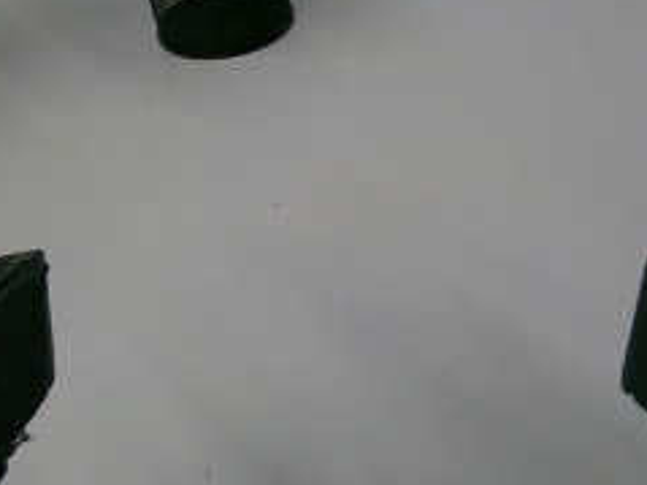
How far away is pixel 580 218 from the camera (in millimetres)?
217

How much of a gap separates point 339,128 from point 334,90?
0.03 m

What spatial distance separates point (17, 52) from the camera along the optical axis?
13.82 inches

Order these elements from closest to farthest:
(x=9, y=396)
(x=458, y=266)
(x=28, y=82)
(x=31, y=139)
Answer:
(x=9, y=396) < (x=458, y=266) < (x=31, y=139) < (x=28, y=82)

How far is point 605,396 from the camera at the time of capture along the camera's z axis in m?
0.17

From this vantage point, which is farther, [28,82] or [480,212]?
[28,82]

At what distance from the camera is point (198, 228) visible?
0.23 m

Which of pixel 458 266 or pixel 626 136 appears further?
pixel 626 136

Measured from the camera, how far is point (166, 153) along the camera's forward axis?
0.876 ft

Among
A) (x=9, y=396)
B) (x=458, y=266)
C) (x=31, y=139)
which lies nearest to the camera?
(x=9, y=396)

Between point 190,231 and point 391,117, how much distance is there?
0.342 ft

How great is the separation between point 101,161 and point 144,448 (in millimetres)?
147

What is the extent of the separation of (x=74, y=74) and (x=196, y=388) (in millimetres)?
225

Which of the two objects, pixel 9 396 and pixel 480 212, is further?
pixel 480 212

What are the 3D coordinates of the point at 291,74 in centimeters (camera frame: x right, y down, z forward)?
(-1.7, -8.6, 30.0)

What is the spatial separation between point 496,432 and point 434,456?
1.9cm

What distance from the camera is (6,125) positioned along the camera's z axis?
0.972ft

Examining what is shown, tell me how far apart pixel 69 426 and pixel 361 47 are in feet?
0.76

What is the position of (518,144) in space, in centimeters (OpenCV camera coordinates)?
(7.9, -4.0, 24.6)

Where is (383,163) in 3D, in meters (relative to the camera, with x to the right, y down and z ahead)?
(0.024, -0.033, 0.247)

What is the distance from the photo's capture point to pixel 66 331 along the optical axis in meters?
0.20

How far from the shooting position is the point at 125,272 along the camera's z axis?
220 millimetres

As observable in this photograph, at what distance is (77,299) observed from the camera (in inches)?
8.40
